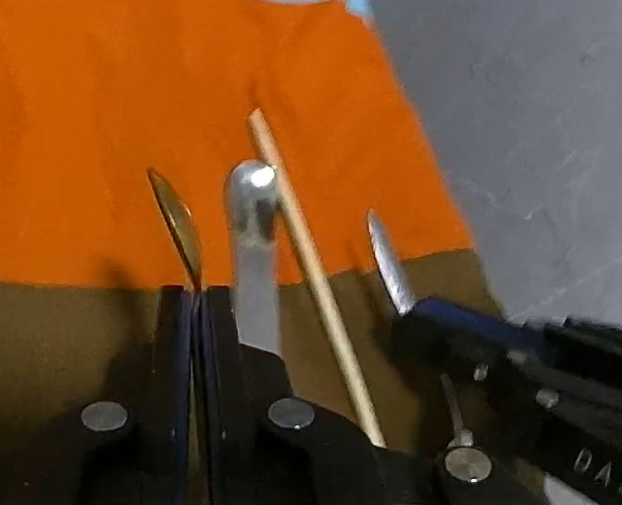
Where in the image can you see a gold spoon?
(175, 227)

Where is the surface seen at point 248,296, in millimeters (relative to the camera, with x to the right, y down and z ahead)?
(-21, 15, 193)

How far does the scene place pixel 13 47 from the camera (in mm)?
179

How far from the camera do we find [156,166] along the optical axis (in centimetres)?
19.8

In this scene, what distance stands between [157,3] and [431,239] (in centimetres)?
17.0

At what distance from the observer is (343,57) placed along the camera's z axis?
0.293 meters

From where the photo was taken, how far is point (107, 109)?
0.194 meters

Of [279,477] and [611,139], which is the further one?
[611,139]

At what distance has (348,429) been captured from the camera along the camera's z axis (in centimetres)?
8.2

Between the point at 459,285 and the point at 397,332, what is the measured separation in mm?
76

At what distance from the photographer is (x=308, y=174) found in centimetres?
24.3

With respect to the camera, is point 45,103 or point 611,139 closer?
point 45,103

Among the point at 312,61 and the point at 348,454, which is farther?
the point at 312,61

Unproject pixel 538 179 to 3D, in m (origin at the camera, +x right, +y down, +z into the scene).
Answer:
(0.313, -0.087, 0.734)

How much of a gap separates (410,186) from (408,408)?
11.5cm

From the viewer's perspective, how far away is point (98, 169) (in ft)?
0.599

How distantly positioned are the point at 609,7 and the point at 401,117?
1.665 ft

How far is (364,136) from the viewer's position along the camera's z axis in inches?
10.92
